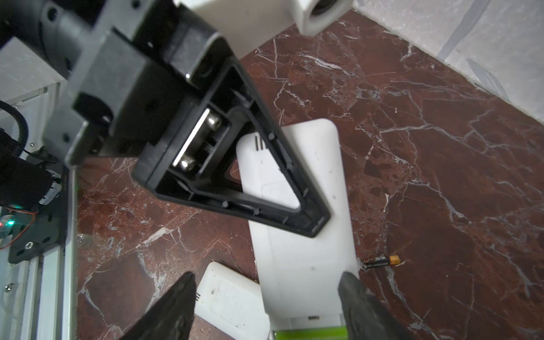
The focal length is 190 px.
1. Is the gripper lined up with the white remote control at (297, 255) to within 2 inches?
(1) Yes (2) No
1
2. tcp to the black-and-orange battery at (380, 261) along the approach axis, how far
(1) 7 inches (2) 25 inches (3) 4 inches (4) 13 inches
3
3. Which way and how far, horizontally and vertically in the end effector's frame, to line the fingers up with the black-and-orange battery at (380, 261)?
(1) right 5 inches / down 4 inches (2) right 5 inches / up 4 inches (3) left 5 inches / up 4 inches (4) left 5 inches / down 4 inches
1
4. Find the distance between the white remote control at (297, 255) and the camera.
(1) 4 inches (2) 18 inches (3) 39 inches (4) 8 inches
1
